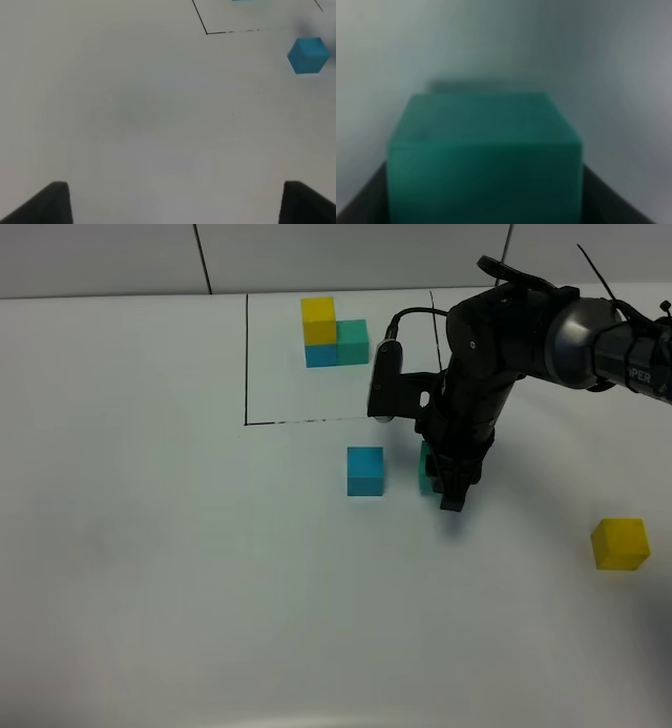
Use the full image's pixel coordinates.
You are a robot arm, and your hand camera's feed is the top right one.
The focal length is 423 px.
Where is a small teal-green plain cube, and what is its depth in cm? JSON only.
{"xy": [485, 166], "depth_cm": 9.2}
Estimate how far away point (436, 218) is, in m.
0.095
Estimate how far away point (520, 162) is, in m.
0.092
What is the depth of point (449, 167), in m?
0.092
